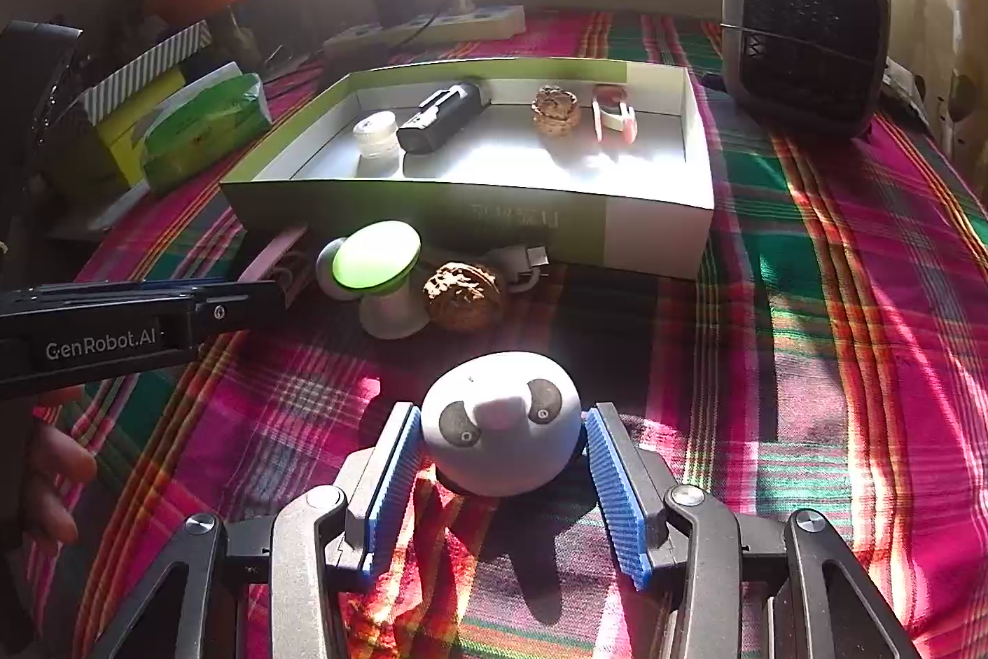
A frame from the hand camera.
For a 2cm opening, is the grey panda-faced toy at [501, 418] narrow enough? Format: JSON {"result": false}
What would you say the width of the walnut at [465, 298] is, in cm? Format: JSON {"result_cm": 2.8}
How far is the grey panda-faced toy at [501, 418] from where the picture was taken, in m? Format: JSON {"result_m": 0.106}
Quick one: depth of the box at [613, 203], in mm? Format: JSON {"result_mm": 139}
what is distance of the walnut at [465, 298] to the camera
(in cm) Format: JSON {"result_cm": 13.8}
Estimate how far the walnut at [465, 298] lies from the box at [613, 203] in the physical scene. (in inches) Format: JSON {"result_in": 2.3}
